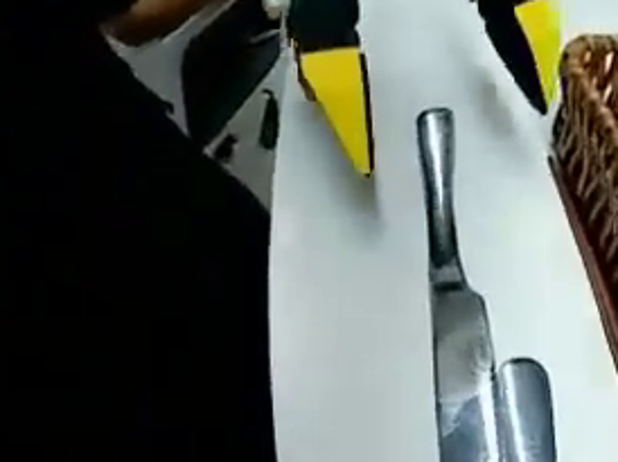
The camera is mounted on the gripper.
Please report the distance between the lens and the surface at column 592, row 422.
Somewhere near 130mm.
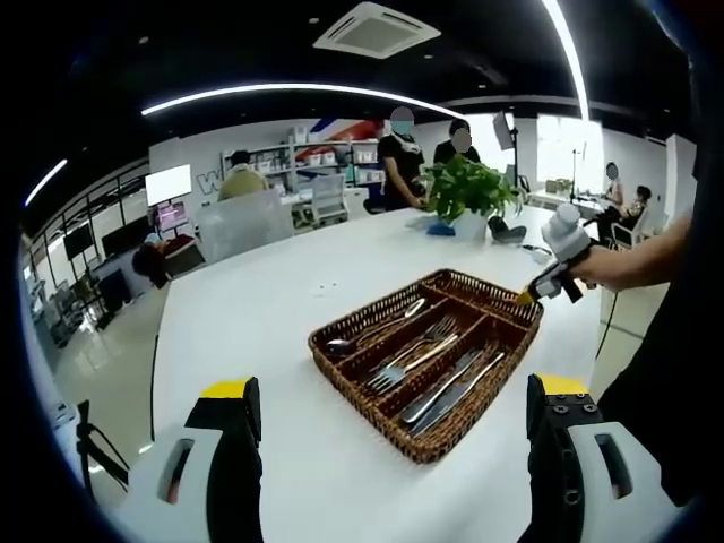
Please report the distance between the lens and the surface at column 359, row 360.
Somewhere near 326mm.
